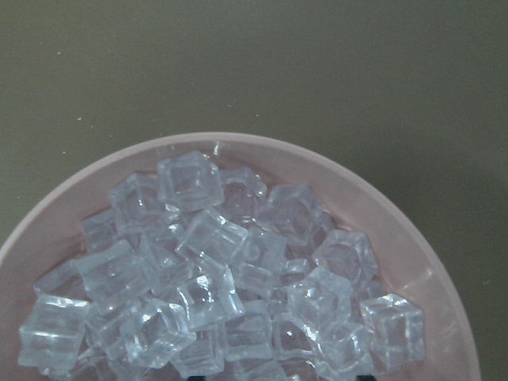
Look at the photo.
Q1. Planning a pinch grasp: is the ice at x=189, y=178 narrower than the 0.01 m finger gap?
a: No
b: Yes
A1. a

